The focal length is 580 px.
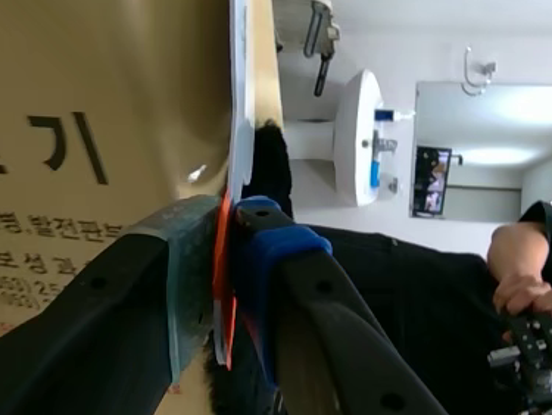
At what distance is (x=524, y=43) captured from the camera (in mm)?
2366

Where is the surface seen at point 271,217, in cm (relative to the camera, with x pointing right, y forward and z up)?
(-0.1, 11.5, -0.2)

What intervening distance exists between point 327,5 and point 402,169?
33.74 inches

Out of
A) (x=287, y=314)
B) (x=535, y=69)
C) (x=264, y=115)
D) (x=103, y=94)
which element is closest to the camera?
(x=287, y=314)

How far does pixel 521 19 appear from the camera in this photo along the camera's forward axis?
2.214 metres

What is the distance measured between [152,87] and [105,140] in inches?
0.72

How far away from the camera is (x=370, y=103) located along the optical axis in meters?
2.339

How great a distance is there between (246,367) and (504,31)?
248.4 cm

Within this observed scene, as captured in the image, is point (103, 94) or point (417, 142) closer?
point (103, 94)

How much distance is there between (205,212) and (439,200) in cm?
280.0

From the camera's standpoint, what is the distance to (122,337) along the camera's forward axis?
3.31 inches

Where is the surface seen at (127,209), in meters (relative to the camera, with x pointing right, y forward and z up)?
(-0.037, 0.145, -0.001)

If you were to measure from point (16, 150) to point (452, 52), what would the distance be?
8.448 ft

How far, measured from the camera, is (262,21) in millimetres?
193

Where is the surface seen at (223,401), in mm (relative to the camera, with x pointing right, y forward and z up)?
(-17, 184, -62)

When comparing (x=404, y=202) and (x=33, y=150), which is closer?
(x=33, y=150)

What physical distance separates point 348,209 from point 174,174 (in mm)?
2430

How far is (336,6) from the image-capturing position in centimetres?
230.7

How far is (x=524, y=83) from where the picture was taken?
93.60 inches

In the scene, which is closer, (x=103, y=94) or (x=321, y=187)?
(x=103, y=94)

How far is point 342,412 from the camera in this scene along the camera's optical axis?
0.215 feet

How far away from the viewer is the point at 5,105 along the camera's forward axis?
0.130m

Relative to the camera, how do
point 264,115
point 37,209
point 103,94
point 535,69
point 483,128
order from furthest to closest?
1. point 483,128
2. point 535,69
3. point 264,115
4. point 37,209
5. point 103,94
